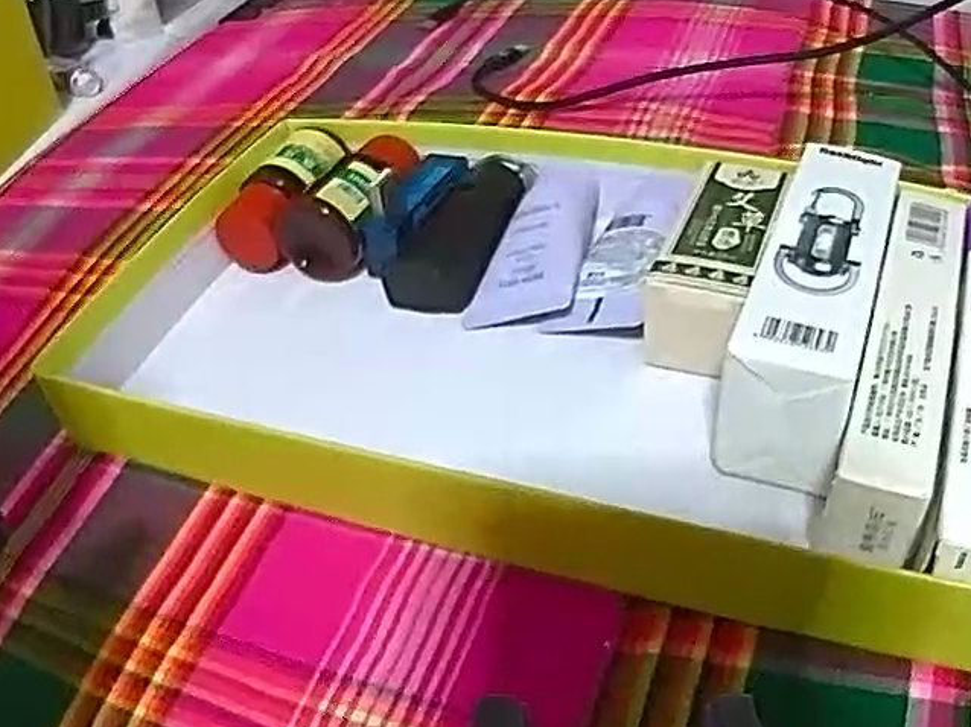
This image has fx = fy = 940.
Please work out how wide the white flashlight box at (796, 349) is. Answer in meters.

about 0.03 meters

